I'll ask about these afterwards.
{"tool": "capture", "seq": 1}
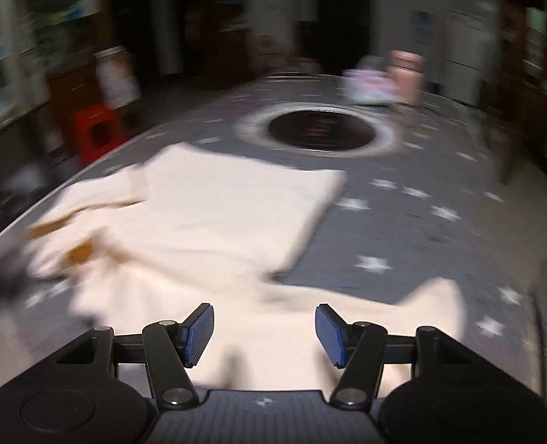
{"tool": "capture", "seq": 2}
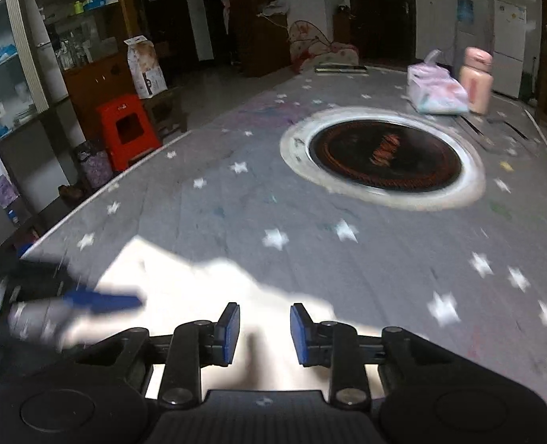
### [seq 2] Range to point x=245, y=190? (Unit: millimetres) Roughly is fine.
Its depth is about 349 millimetres.

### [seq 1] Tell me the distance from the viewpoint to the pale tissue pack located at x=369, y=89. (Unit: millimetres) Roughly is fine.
651 millimetres from the camera.

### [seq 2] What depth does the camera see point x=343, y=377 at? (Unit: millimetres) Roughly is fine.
About 63 millimetres from the camera.

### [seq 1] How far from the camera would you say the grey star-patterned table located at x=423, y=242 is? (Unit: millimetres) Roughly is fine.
The grey star-patterned table located at x=423, y=242 sits about 284 millimetres away.

